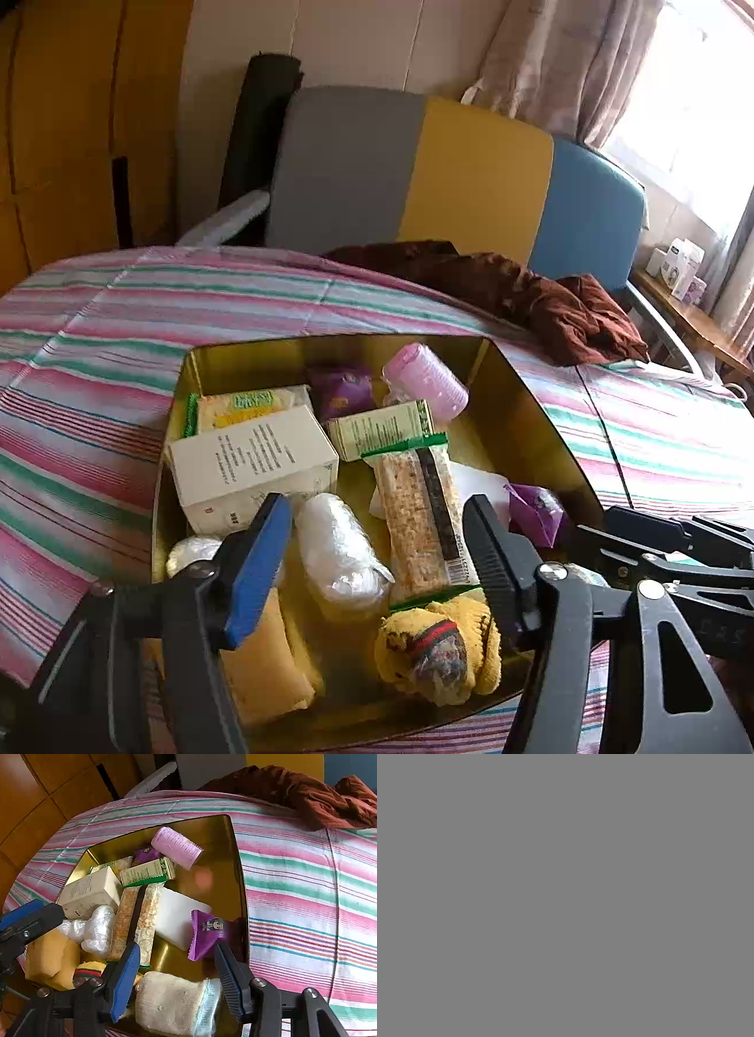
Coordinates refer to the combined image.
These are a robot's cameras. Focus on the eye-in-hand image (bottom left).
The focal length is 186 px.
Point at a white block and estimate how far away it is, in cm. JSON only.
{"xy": [178, 921], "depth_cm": 20.4}
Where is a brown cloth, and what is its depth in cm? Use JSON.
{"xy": [316, 797], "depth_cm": 22.8}
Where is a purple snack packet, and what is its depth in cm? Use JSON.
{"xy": [206, 930], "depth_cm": 16.6}
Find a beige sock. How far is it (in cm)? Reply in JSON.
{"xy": [175, 1005], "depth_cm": 12.1}
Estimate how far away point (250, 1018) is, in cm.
6.1
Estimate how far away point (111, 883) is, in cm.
25.2
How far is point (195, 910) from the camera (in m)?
0.190
